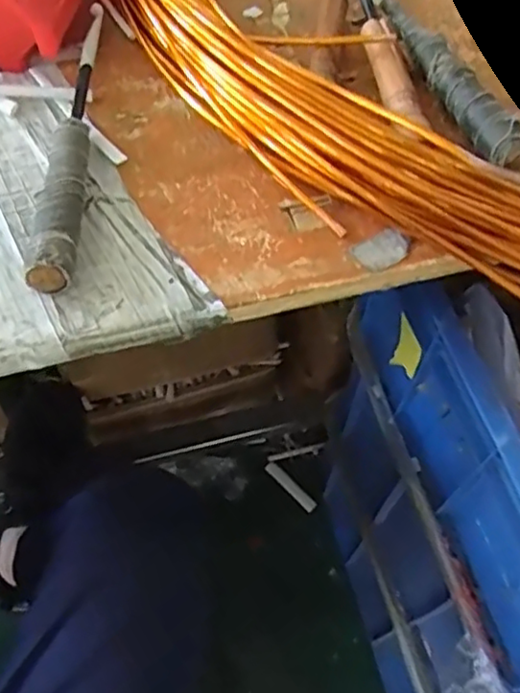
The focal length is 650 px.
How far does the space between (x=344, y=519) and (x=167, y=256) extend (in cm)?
79.2

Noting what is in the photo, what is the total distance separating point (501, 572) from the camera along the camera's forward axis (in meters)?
0.526

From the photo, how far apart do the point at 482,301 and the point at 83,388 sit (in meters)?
0.594

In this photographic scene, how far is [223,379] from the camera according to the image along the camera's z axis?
104.2 centimetres

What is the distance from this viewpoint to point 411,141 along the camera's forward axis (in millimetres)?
432

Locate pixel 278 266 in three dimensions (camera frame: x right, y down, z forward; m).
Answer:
(0.011, -0.049, 0.398)

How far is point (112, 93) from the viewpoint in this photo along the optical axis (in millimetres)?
473

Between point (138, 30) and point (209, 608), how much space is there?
93.6 cm

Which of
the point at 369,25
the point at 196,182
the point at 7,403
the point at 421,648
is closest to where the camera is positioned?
the point at 196,182

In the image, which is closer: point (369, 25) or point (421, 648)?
point (369, 25)

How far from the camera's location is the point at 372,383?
672 millimetres

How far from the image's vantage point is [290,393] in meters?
1.104

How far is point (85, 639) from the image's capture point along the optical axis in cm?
43.0

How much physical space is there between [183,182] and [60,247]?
0.343 feet

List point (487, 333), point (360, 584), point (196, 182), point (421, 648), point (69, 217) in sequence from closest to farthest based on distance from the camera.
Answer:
point (69, 217) < point (196, 182) < point (487, 333) < point (421, 648) < point (360, 584)

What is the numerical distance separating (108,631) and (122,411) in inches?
23.57

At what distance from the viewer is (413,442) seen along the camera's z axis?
627mm

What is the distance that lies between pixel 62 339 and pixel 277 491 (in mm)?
842

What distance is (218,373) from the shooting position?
1.035 m

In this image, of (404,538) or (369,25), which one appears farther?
(404,538)

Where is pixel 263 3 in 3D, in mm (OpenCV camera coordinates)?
(3, -291, 535)

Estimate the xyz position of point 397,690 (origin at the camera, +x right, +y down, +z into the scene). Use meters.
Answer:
(0.190, 0.476, 0.958)

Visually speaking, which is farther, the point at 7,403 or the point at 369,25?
the point at 7,403
